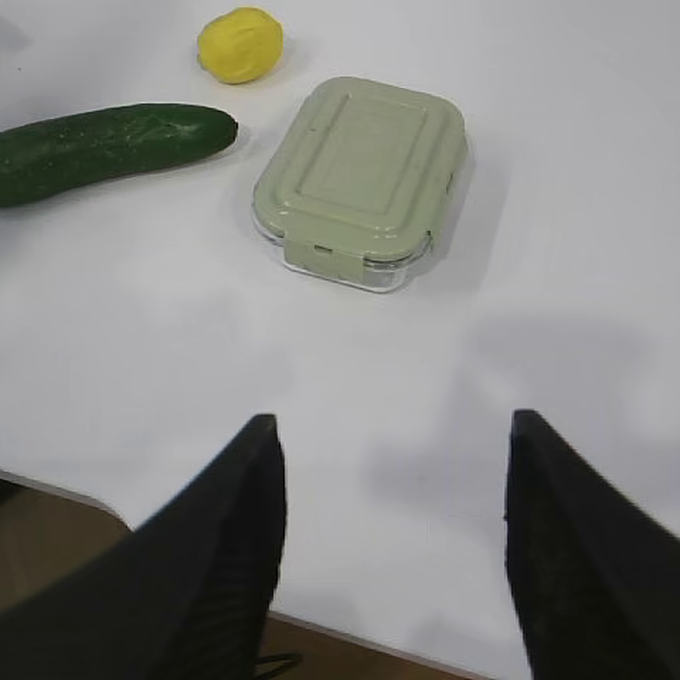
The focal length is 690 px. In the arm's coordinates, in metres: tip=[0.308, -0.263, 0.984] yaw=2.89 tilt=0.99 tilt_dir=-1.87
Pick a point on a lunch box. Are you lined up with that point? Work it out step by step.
Lunch box: at (364, 176)
Where the gripper would land, going straight down: (344, 643)
Gap right in the image ≈ 0.004 m
Gap up in the image ≈ 0.231 m
Image right, in the arm's axes = (cos(yaw), sin(yaw)) = (cos(2.89), sin(2.89)) = (-0.969, 0.249)
Image up, in the arm's axes = (-sin(yaw), cos(yaw)) = (-0.249, -0.969)
Move = gap right · image right + gap up · image up = 0.004 · (-0.969, 0.249) + 0.231 · (-0.249, -0.969) = (-0.061, -0.223) m
Goal = tip + move = (0.308, -0.263) + (-0.061, -0.223) = (0.247, -0.486) m
Distance to move = √((-0.061)² + (-0.223)²) = 0.231 m
Lined up (within 0.02 m)? 0.231 ≥ 0.02, so no
